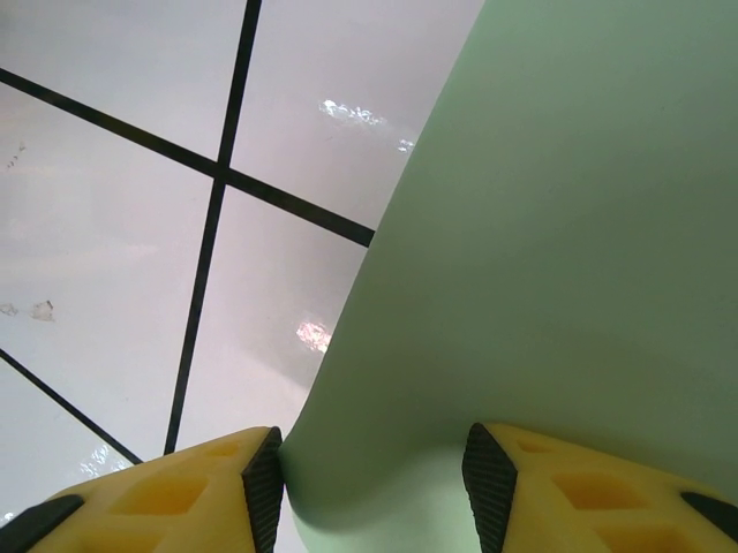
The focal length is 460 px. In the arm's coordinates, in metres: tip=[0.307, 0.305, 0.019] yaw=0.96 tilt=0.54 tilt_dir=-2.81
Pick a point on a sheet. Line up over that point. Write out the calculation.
Sheet: at (555, 229)
Going straight down, the gripper lands at: (384, 443)
Offset right in the image ≈ 0.031 m
Offset up in the image ≈ 0.044 m
Image right, in the arm's axes = (cos(yaw), sin(yaw)) = (cos(0.96), sin(0.96)) = (0.574, 0.819)
Image up, in the arm's axes = (-sin(yaw), cos(yaw)) = (-0.819, 0.574)
Move = offset right · image right + offset up · image up = 0.031 · (0.574, 0.819) + 0.044 · (-0.819, 0.574) = (-0.018, 0.051) m
Goal = tip + move = (0.307, 0.305) + (-0.018, 0.051) = (0.289, 0.356) m
Length of the move = √((-0.018)² + 0.051²) = 0.054 m
Already lined up (within 0.02 m)? 0.054 ≥ 0.02, so no
